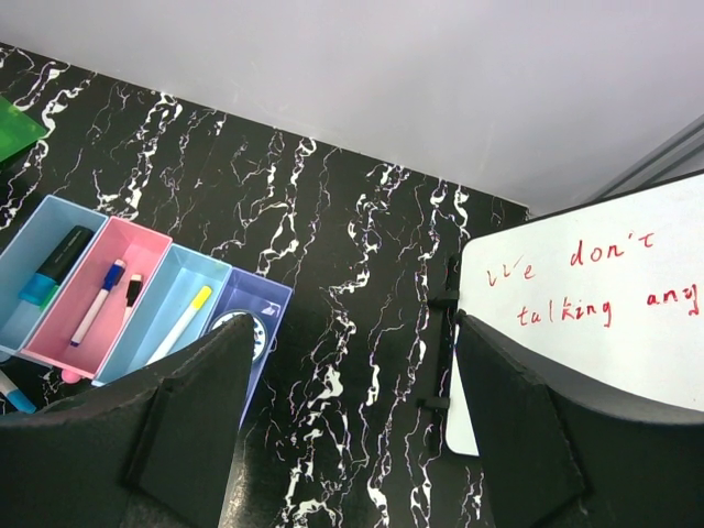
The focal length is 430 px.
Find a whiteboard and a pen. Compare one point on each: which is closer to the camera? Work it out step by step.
Whiteboard: at (595, 286), depth ≈ 46.1 cm
Pen: at (116, 270), depth ≈ 51.3 cm
Comparison: 46.1 < 51.3
Answer: whiteboard
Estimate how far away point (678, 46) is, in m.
0.42
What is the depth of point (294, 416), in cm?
51.7
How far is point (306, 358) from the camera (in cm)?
54.6
